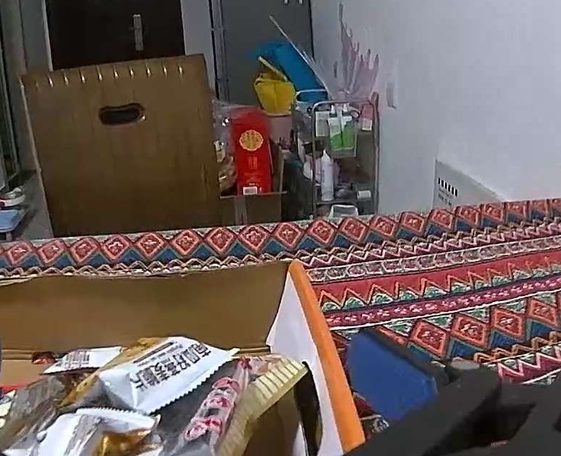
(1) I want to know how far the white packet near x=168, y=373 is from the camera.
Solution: 8.9 in
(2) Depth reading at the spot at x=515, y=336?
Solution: 14.9 in
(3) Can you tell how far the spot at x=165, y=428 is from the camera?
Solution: 7.8 in
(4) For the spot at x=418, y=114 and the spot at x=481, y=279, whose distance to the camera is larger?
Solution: the spot at x=418, y=114
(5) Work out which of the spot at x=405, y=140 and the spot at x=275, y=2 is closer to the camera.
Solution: the spot at x=405, y=140
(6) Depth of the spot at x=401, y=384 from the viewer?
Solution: 4.3 in
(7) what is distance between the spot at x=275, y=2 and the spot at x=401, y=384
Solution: 116.4 in
